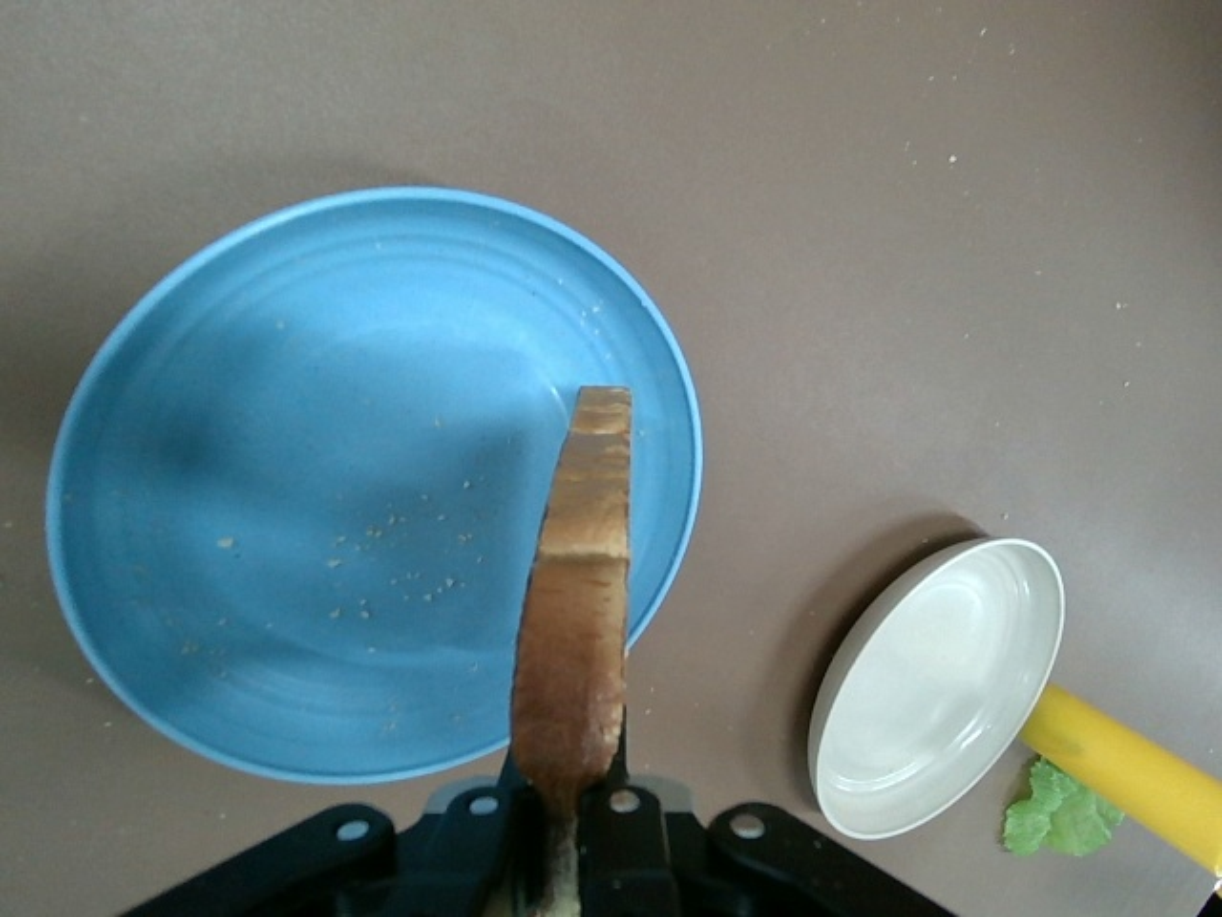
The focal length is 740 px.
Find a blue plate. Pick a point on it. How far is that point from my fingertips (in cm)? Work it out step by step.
Where the fingertips would meet: at (570, 746), depth ≈ 16.4 cm
Blue plate: at (308, 449), depth ≈ 22.7 cm
Forward = object depth − fingertip depth = 22.7 − 16.4 = 6.3 cm
Right of the fingertips ≈ -8.5 cm
Down from the fingertips ≈ -6.7 cm
Distance = √(forward² + right² + down²) = √(6.3² + (-8.5)² + (-6.7)²) = 12.5 cm
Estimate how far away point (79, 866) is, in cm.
24.4
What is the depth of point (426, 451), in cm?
24.5
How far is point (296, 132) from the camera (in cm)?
20.4
